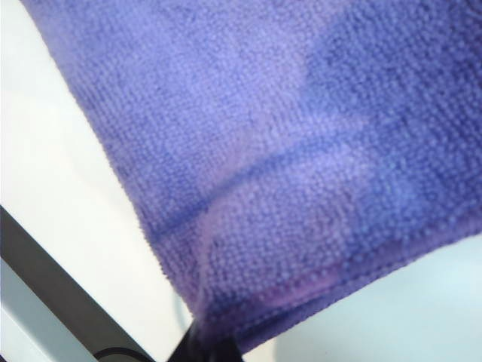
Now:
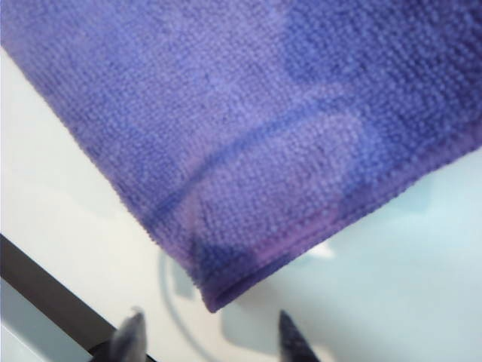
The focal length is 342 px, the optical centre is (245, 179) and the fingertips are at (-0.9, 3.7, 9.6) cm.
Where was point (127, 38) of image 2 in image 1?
[178, 68]
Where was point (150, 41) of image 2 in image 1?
[200, 74]
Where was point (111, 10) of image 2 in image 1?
[166, 40]
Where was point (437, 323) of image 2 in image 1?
out of view
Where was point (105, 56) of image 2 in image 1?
[154, 80]
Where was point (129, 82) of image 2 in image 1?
[172, 108]
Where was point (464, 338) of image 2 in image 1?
out of view
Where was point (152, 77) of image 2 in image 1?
[197, 107]
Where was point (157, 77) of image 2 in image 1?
[202, 108]
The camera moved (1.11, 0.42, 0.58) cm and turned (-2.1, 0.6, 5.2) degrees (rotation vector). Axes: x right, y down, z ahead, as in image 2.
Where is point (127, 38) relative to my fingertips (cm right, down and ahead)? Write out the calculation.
Match in image 1: (178, 68)
Lens distortion: small
Corrected for the turn = (178, 68) rotated by (2.1, -0.6, -5.2) degrees = (163, 61)
Shift in x = 163 - 127 = 36 px
Pixels from centre = 163 - 245 = -82 px
Depth = (focal length · move right - pixels from centre · move ahead) / shift = (342 · 1.11 - (-82) · 0.58) / 36 = (379.62 - (-47.56)) / 36 = 427.18 / 36 = 11.9 cm
Right of the camera = (x - centre x) · depth / focal length = (127 - 245) · 11.9 / 342 = -4.1 cm
Down from the camera = (y - centre y) · depth / focal length = (38 - 179) · 11.9 / 342 = -4.9 cm
Offset = (right, down, depth) - fingertips = (-4.1, -4.9, 11.9) - (-0.9, 3.7, 9.6) = (-3.2, -8.6, 2.3) cm
Between the fingers? no
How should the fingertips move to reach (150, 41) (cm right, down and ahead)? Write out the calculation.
Match in image 1: (200, 74)
Lens distortion: small
Corrected for the turn = (200, 74) rotated by (2.1, -0.6, -5.2) degrees = (186, 65)
Shift in x = 186 - 150 = 36 px
Pixels from centre = 186 - 245 = -59 px
Depth = (focal length · move right - pixels from centre · move ahead) / shift = (342 · 1.11 - (-59) · 0.58) / 36 = (379.62 - (-34.22)) / 36 = 413.84 / 36 = 11.5 cm
Right of the camera = (x - centre x) · depth / focal length = (150 - 245) · 11.5 / 342 = -3.2 cm
Down from the camera = (y - centre y) · depth / focal length = (41 - 179) · 11.5 / 342 = -4.6 cm
Offset = (right, down, depth) - fingertips = (-3.2, -4.6, 11.5) - (-0.9, 3.7, 9.6) = (-2.3, -8.3, 1.9) cm
Between the fingers? no
